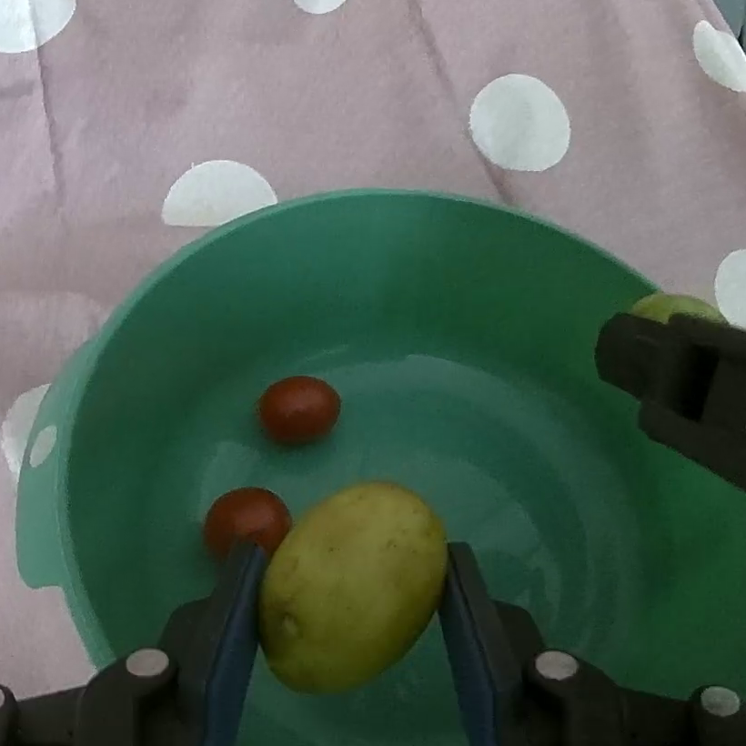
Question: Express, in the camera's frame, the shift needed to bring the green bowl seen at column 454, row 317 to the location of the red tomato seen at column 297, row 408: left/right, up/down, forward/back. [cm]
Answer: left 6.0, then down 3.7, then back 2.4

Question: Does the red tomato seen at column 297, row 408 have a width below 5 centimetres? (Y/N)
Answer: Y

